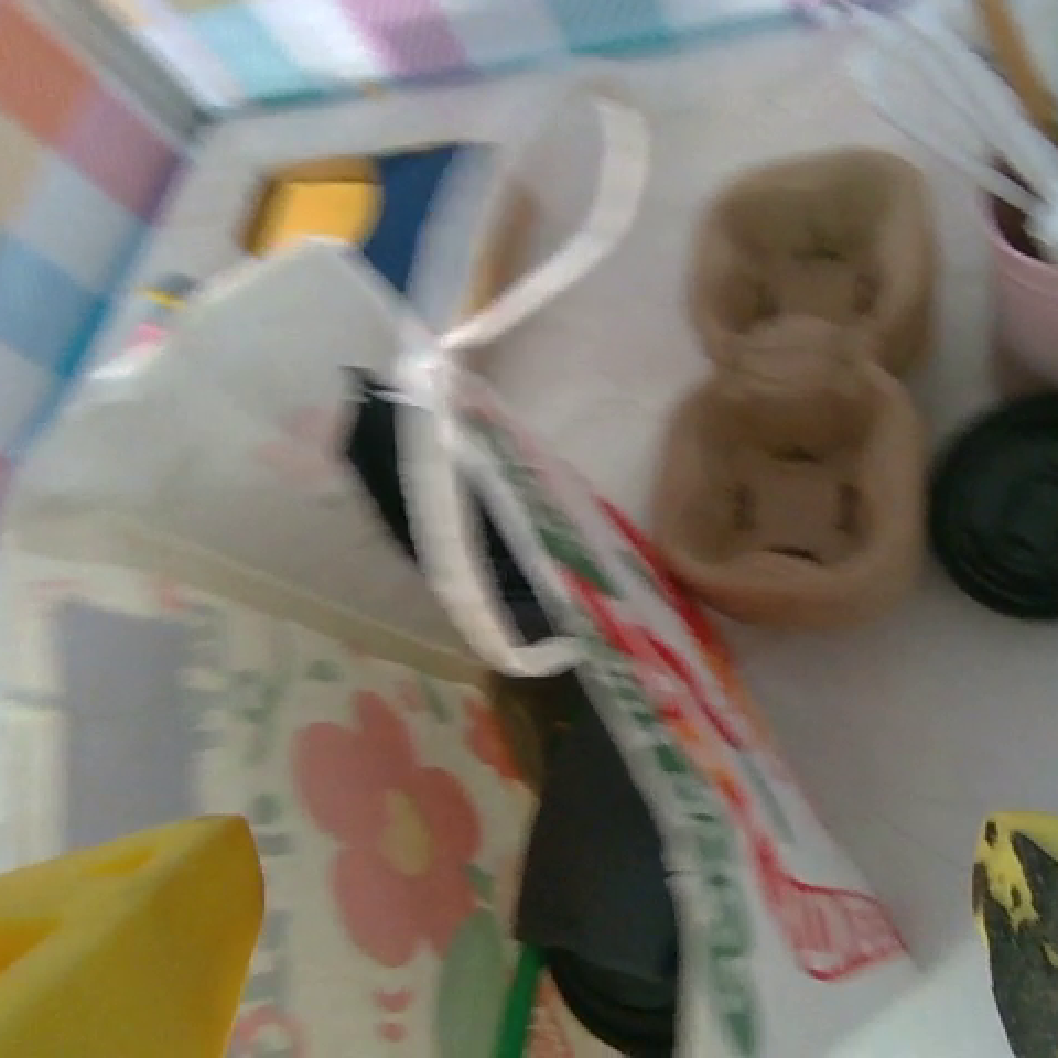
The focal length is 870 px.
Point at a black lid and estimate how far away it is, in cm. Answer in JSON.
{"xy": [1052, 503], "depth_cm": 35.2}
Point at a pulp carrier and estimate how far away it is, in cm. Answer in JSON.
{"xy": [799, 397], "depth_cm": 36.3}
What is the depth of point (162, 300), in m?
0.646
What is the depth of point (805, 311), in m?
0.416
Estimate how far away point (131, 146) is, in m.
0.826
